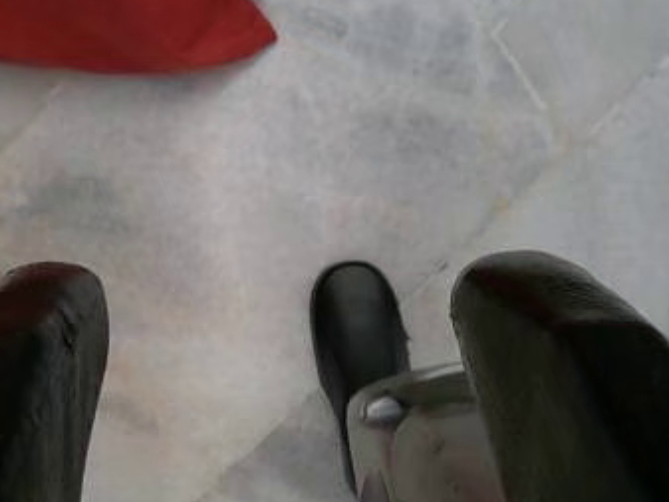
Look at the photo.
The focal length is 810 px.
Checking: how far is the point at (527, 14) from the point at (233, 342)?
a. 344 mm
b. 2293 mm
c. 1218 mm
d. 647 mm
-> a.
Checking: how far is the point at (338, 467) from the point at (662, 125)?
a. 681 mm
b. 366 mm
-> b.
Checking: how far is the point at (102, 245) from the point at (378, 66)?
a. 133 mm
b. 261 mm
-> b.
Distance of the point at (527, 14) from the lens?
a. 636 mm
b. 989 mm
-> a.
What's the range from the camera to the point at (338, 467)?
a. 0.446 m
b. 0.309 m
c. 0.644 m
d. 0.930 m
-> c.
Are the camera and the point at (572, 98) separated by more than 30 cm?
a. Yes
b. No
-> a.
